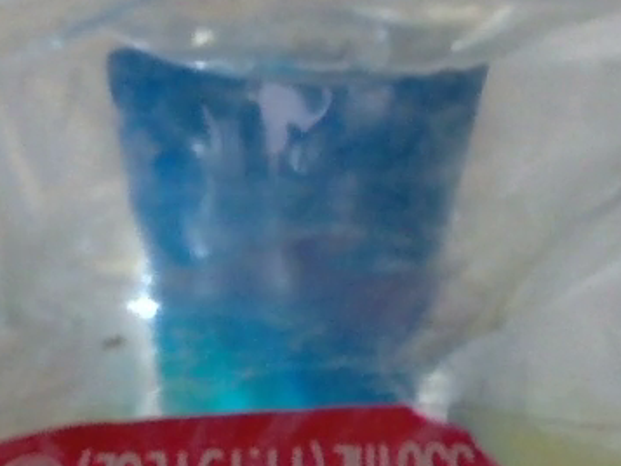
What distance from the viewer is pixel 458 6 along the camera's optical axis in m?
0.12

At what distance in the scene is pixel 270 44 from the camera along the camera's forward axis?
127mm

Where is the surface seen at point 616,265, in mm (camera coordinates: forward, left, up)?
(157, -69, -7)

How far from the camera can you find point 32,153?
0.15 metres

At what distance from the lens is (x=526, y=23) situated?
0.414 ft

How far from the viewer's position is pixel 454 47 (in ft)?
0.42

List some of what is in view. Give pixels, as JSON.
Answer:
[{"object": "blue-capped bottle", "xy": [287, 131]}]

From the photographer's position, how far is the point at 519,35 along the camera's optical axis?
0.419ft

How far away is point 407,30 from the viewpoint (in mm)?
126

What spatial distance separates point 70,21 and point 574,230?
0.12 meters

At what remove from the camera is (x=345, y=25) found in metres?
0.12

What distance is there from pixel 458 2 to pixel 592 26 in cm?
2.6

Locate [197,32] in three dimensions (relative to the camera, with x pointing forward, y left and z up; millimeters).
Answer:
(127, 21, 38)
